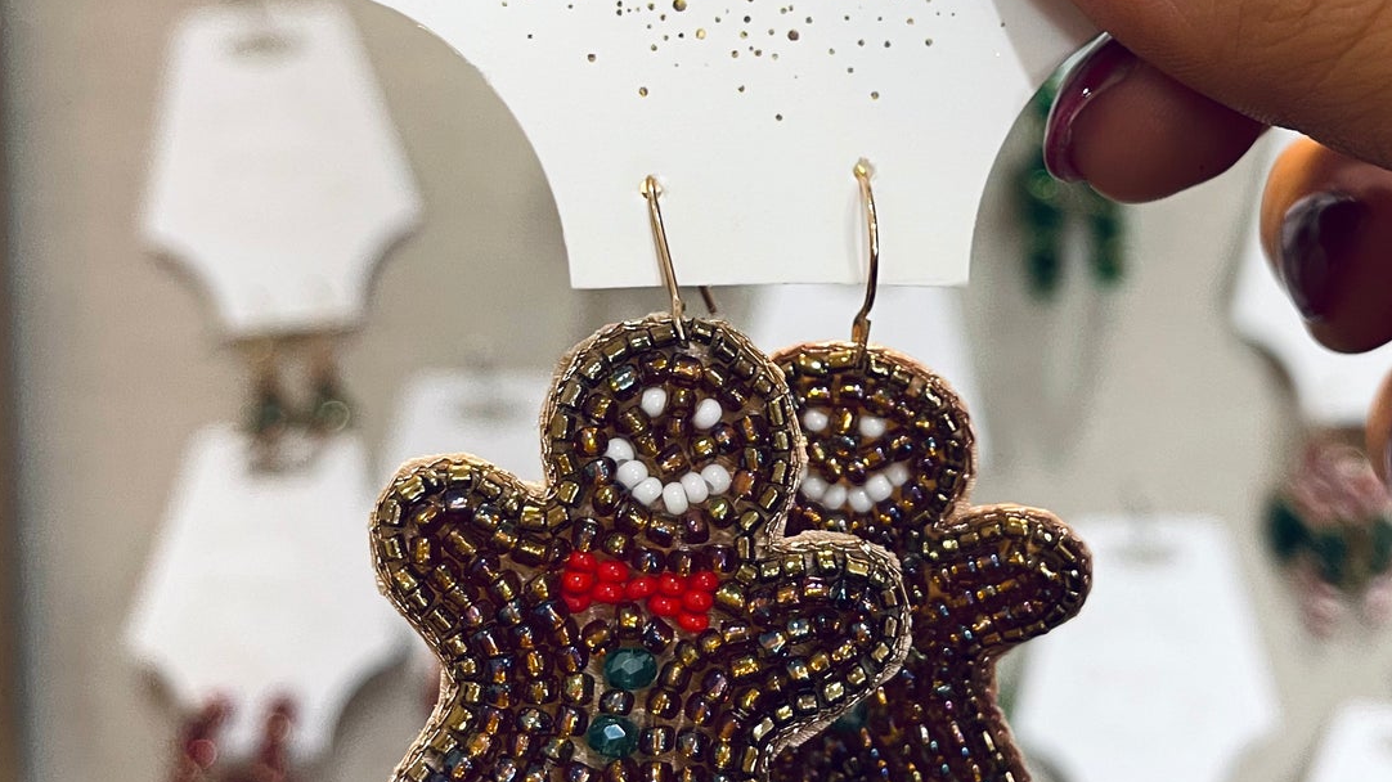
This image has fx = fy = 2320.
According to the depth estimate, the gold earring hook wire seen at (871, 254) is 0.173 metres from the camera.
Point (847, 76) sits 0.173 metres from the camera.
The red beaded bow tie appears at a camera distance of 0.168 metres.
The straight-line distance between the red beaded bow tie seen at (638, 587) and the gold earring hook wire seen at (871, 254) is 0.030 metres.
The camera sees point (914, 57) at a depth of 0.174 metres.
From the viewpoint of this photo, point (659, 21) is 0.171 metres away.
